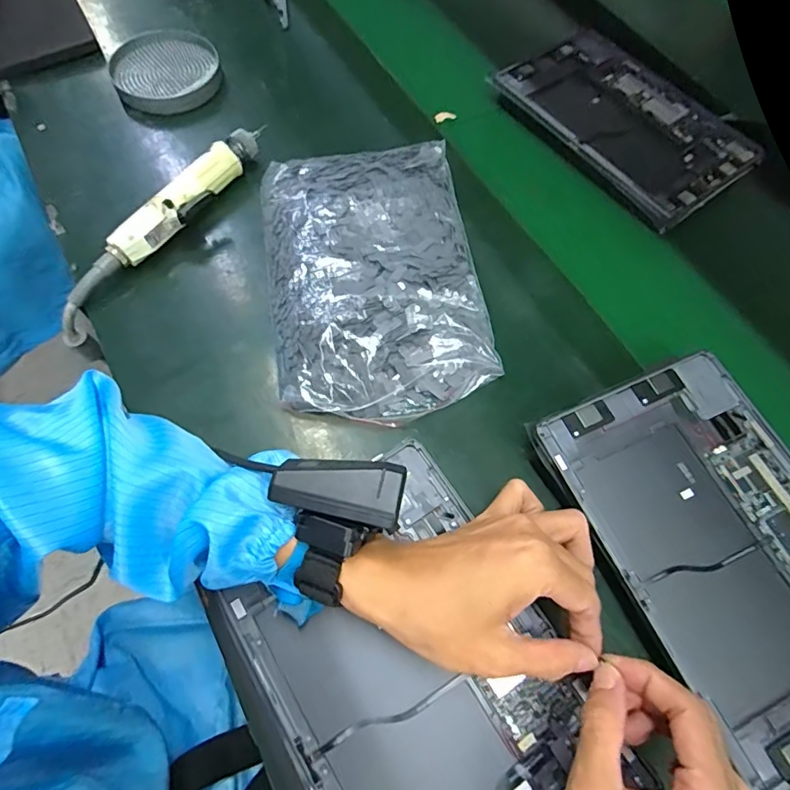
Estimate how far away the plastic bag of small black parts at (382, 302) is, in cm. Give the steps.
Endpoints: (358, 153), (396, 427)
True span ≈ 24.5 cm
Span in pixels = √((396 - 358)² + (427 - 153)²) = 277 px
Focal length ≈ 500 px
Depth = focal length · true span / span in pixels = 500 · 24.5 / 277 = 44.2 cm
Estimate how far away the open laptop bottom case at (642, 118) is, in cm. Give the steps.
Endpoints: (541, 53), (716, 196)
True span ≈ 24.7 cm
Span in pixels = √((716 - 541)² + (196 - 53)²) = 226 px
Depth = focal length · true span / span in pixels = 500 · 24.7 / 226 = 54.6 cm
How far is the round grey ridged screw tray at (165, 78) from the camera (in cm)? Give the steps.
Endpoints: (109, 73), (223, 73)
True span ≈ 12.6 cm
Span in pixels = 223 - 109 = 114 px
Depth = focal length · true span / span in pixels = 500 · 12.6 / 114 = 55.3 cm
